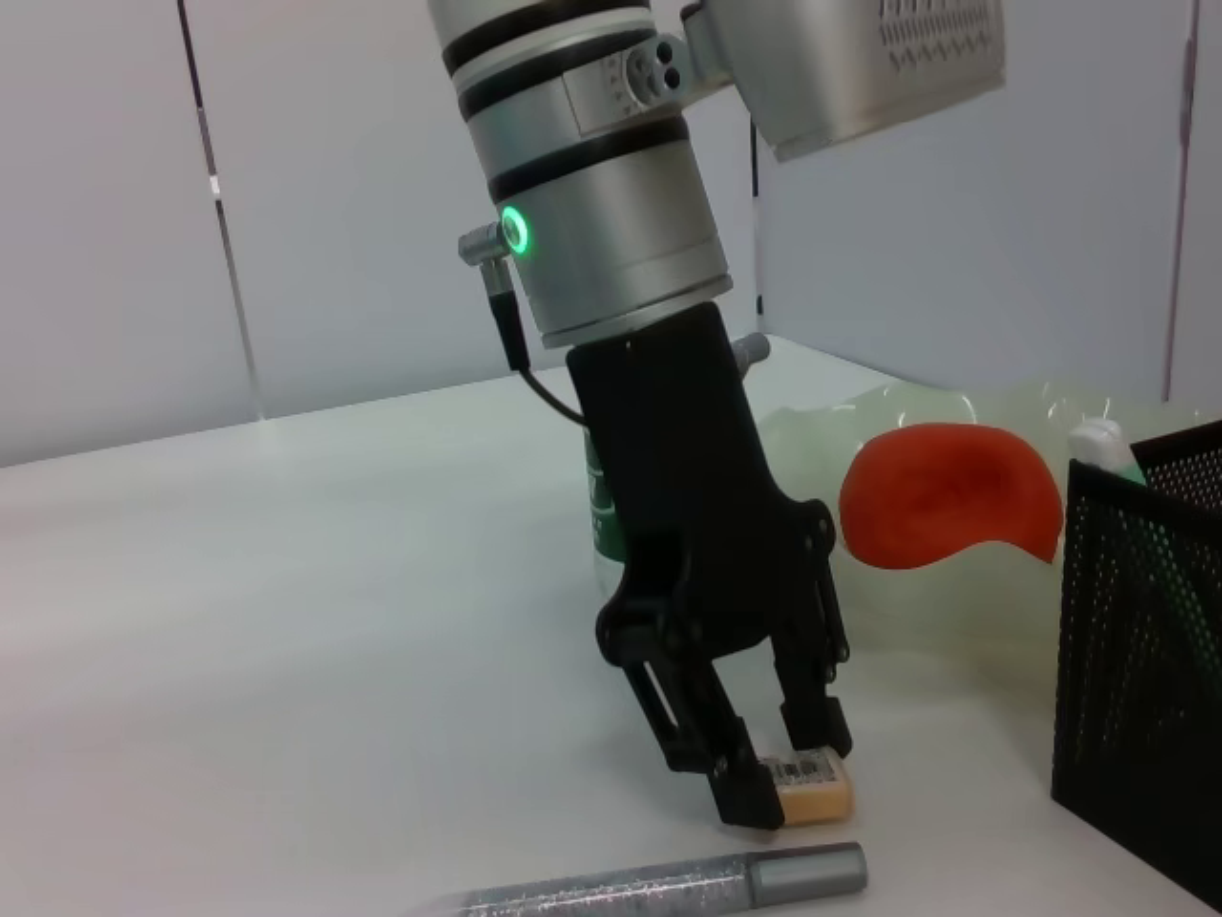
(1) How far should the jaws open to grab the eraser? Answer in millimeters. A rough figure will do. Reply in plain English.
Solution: Edge to edge, the eraser spans 23 millimeters.
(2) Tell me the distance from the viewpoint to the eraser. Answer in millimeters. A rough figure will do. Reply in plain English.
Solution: The range from the camera to the eraser is 355 millimeters.
